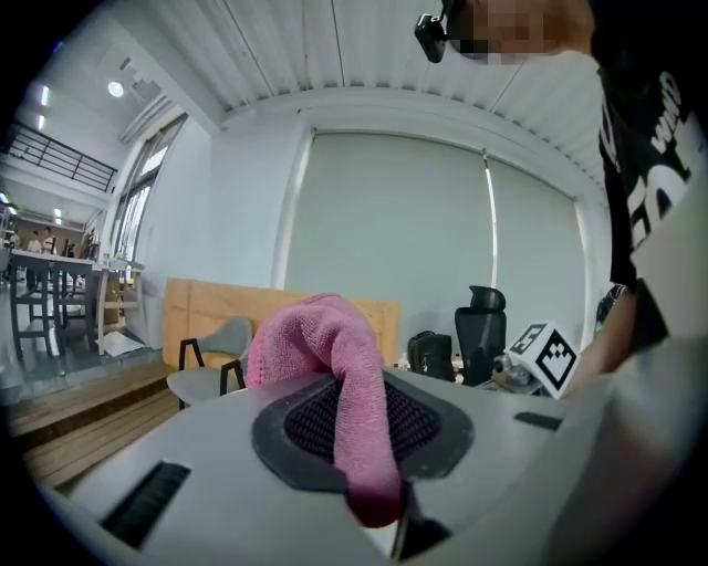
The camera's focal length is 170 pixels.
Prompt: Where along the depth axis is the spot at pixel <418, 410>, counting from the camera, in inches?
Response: Approx. 2.5 in.

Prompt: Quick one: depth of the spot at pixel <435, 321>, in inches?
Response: Approx. 47.5 in.

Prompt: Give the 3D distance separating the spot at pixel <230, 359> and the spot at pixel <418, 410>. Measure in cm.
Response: Approx. 136.1 cm.

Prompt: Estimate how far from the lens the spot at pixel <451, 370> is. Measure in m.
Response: Approx. 1.023 m.

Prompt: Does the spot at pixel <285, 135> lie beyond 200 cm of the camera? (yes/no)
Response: No.

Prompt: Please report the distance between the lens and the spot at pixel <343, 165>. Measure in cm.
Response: Approx. 129.0 cm.

